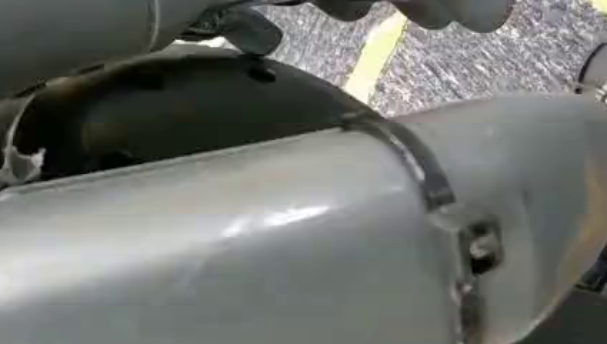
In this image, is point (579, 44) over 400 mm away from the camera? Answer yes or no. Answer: yes
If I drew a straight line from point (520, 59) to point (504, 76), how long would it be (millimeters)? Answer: about 29 mm
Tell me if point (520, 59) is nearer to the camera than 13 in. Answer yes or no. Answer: no
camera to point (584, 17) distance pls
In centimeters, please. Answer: about 63 cm
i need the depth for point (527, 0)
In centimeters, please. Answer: about 67 cm
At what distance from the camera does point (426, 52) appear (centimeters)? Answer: about 79 cm
